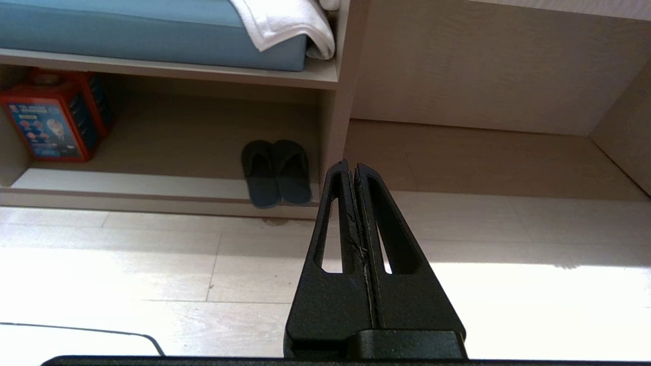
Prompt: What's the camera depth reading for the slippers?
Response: It's 36 in away.

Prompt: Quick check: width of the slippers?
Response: roughly 7 in

